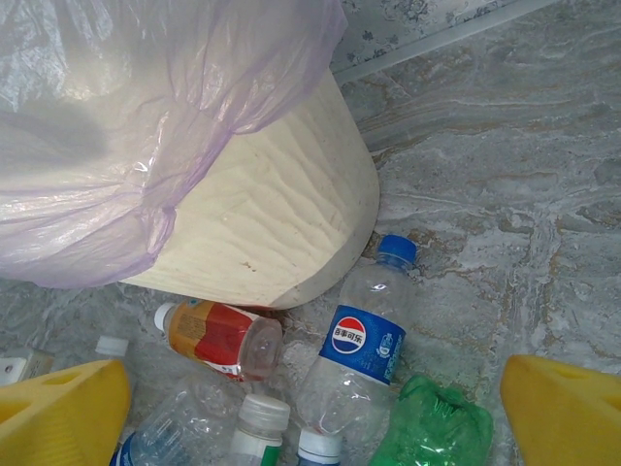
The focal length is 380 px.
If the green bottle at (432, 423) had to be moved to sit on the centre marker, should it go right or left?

left

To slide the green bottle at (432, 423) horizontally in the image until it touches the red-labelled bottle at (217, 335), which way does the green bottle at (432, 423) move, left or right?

left

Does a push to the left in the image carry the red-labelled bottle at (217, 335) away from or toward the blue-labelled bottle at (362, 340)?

away from

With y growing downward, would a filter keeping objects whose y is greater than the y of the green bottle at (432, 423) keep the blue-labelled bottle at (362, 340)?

no

